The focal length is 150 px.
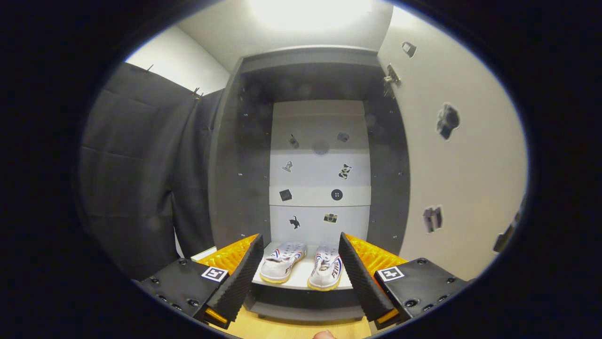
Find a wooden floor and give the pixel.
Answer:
(291, 329)

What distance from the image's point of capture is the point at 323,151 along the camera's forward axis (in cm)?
52.1

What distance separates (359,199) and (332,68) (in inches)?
18.28

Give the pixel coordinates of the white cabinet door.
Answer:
[470, 155]

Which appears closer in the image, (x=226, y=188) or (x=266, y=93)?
(x=226, y=188)

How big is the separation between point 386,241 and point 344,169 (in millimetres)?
297

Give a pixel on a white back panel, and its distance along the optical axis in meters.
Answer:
(320, 165), 0.518 meters

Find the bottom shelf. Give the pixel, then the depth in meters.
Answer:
[301,278], 0.275 meters

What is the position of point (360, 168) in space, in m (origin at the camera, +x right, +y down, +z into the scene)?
(0.186, -0.027, 0.502)

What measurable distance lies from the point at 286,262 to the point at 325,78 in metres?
0.55

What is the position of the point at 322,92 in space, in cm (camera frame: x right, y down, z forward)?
(5.7, -32.9, 46.2)

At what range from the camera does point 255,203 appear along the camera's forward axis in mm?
409

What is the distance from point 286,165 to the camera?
1.735 ft

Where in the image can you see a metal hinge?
(390, 80)

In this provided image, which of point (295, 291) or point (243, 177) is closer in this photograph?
point (295, 291)

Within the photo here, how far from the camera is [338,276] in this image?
251 millimetres

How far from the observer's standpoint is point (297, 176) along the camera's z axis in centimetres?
52.1

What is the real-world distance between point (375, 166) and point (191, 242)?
3.298 ft

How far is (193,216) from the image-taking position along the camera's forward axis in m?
0.67

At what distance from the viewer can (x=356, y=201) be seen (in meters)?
0.49

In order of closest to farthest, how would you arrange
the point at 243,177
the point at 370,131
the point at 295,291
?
the point at 295,291 < the point at 243,177 < the point at 370,131

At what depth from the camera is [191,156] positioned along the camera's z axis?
696 mm

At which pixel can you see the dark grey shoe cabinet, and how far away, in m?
(235, 155), 0.311 m
